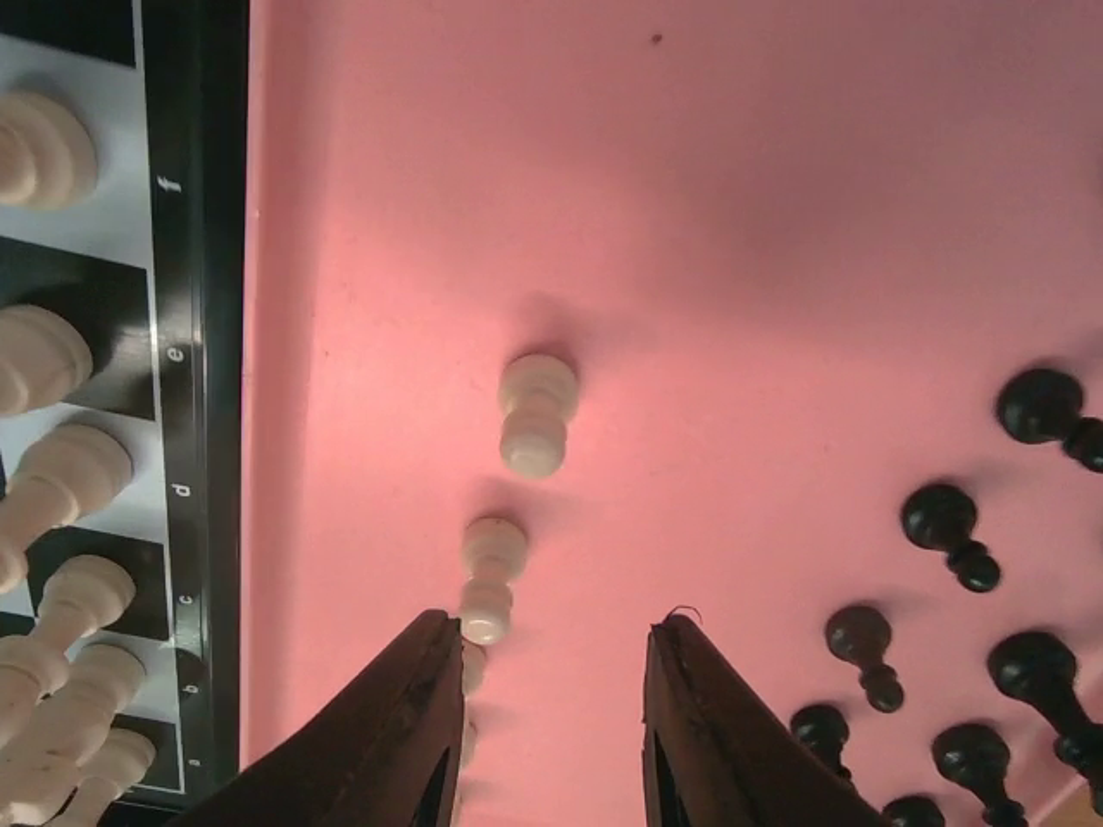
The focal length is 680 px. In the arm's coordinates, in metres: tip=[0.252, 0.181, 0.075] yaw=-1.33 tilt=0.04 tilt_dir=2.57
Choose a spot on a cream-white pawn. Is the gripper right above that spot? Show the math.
Cream-white pawn: at (538, 391)
Going straight down, the gripper lands at: (570, 445)
Error right in the image ≈ -0.006 m
Error up in the image ≈ 0.017 m
Image right, in the arm's axes = (cos(yaw), sin(yaw)) = (cos(-1.33), sin(-1.33)) = (0.238, -0.971)
Image up, in the arm's axes = (-sin(yaw), cos(yaw)) = (0.971, 0.238)
Move = error right × image right + error up × image up = -0.006 × (0.238, -0.971) + 0.017 × (0.971, 0.238) = (0.015, 0.010) m
Goal = tip + move = (0.252, 0.181) + (0.015, 0.010) = (0.267, 0.191) m
Distance to move = √(0.015² + 0.010²) = 0.018 m
Lined up (within 0.02 m)? 0.018 < 0.02, so yes
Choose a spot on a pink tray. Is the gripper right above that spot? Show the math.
Pink tray: at (798, 223)
Going straight down, the gripper lands at: (570, 445)
Error right in the image ≈ 0.042 m
Error up in the image ≈ 0.047 m
Image right, in the arm's axes = (cos(yaw), sin(yaw)) = (cos(-1.33), sin(-1.33)) = (0.238, -0.971)
Image up, in the arm's axes = (-sin(yaw), cos(yaw)) = (0.971, 0.238)
Move = error right × image right + error up × image up = 0.042 × (0.238, -0.971) + 0.047 × (0.971, 0.238) = (0.056, -0.030) m
Goal = tip + move = (0.252, 0.181) + (0.056, -0.030) = (0.308, 0.151) m
Distance to move = √(0.056² + (-0.030)²) = 0.064 m
Lined up (within 0.02 m)? 0.064 ≥ 0.02, so no
